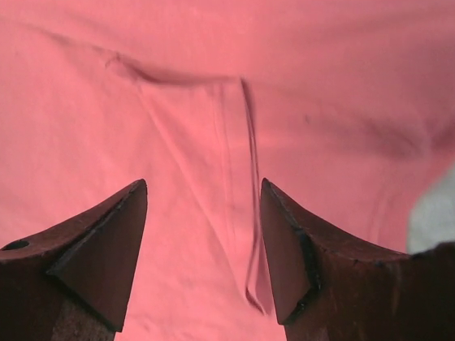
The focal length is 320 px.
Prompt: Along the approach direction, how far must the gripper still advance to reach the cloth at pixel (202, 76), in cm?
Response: About 10.3 cm

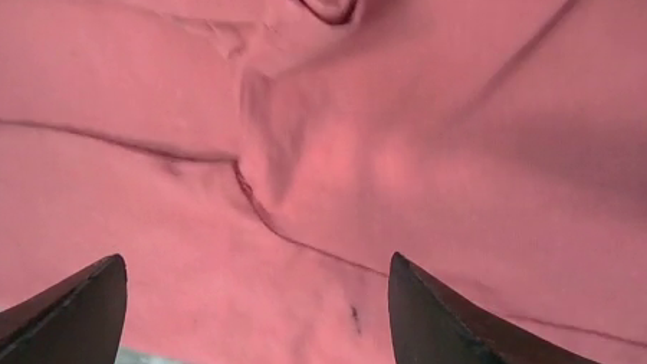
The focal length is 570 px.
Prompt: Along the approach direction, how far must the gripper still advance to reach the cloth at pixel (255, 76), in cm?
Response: About 9.4 cm

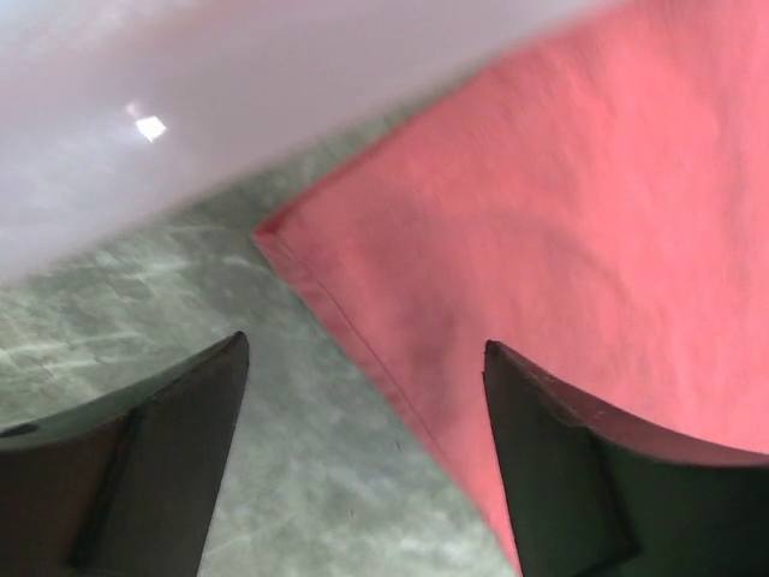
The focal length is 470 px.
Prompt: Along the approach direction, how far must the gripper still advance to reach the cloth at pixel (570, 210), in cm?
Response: About 5.2 cm

